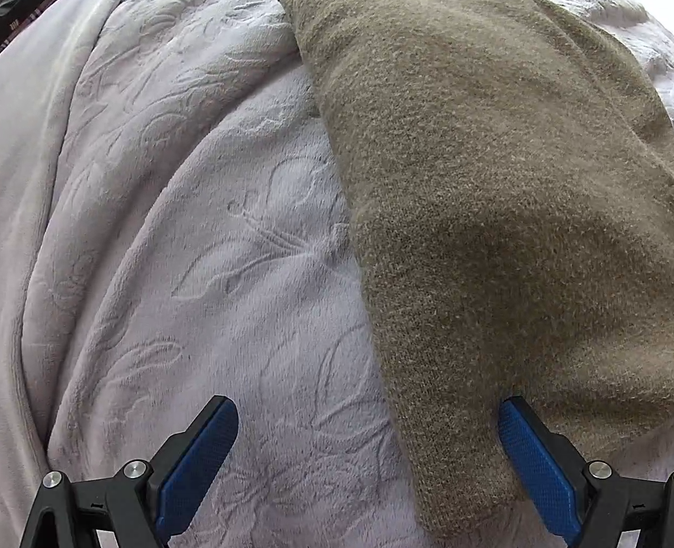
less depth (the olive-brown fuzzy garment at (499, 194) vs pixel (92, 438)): the olive-brown fuzzy garment at (499, 194)
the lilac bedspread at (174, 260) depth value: 19.7 cm
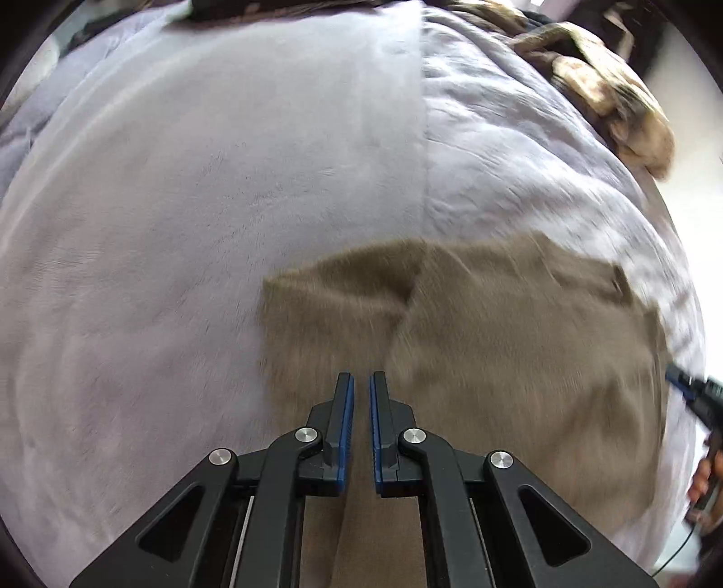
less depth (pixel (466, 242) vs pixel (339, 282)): pixel (339, 282)
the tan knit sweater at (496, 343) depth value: 14.8 cm
